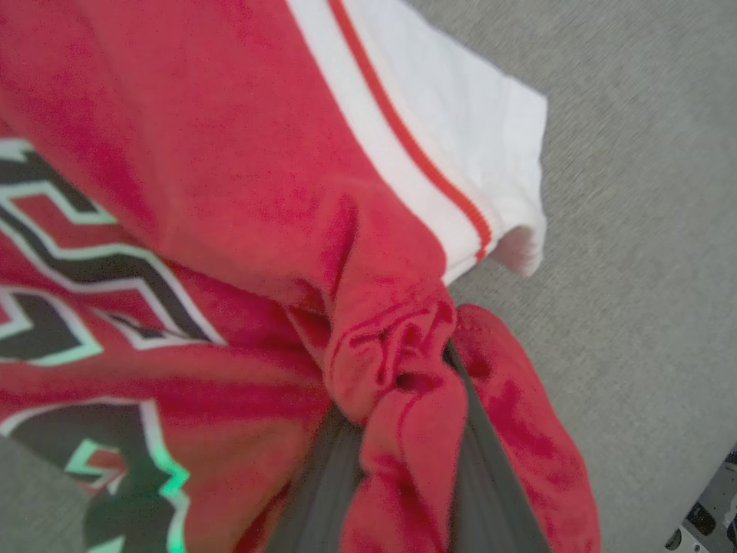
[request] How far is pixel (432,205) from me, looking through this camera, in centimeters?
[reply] Approx. 11.5 centimeters.
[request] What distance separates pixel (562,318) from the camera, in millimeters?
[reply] Approx. 149 millimeters.
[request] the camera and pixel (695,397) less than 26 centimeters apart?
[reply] Yes.
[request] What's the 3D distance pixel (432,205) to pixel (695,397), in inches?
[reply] Approx. 6.1 inches.
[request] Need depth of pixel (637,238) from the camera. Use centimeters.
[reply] Approx. 15.4 centimeters.
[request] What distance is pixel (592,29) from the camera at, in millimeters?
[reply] Approx. 160 millimeters.
